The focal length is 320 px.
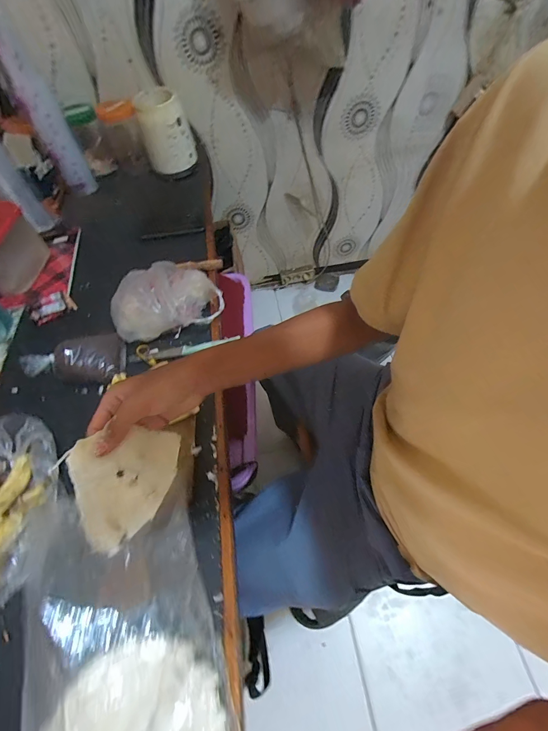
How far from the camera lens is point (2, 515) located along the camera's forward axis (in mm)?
412

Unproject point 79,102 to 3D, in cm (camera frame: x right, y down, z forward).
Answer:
(-52.8, -71.6, 88.3)

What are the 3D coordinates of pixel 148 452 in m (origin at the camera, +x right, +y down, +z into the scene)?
(-0.131, 0.090, 0.338)

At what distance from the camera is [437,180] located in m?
0.243

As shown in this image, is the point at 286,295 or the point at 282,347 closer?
the point at 282,347

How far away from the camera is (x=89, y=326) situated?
27.07 inches

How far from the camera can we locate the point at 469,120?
0.218 m

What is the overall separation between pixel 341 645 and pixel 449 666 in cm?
25.5

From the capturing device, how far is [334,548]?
0.479 meters

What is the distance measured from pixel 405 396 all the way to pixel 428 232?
0.171 m

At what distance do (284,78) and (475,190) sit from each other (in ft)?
3.117

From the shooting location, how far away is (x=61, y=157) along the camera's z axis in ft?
2.656

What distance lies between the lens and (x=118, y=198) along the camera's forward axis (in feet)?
3.008

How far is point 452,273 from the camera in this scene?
24.2 cm

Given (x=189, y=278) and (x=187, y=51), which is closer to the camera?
(x=189, y=278)

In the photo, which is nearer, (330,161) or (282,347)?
(282,347)

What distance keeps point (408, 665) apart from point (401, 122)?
1.508m

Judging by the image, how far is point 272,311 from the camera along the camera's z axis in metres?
1.448

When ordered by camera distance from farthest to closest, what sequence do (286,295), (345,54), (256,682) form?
(286,295), (345,54), (256,682)

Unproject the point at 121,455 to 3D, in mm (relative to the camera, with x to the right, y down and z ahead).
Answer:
(-150, 89, 321)

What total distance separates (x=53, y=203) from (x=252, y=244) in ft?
2.251

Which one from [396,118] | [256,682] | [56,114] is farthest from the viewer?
[396,118]

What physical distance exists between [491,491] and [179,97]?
991mm
